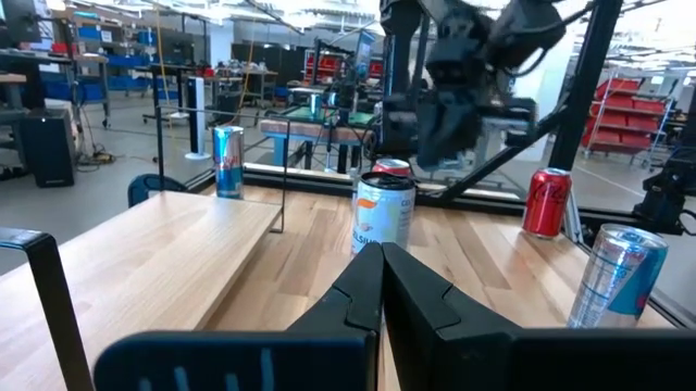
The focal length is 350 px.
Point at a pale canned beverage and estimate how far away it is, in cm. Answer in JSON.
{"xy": [629, 250], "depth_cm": 31.1}
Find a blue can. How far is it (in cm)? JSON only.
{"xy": [228, 135], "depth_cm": 65.2}
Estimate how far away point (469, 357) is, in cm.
4.6
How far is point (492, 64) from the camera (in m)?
0.412
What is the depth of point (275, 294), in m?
0.415
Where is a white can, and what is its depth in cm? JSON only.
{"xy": [385, 197], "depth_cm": 42.5}
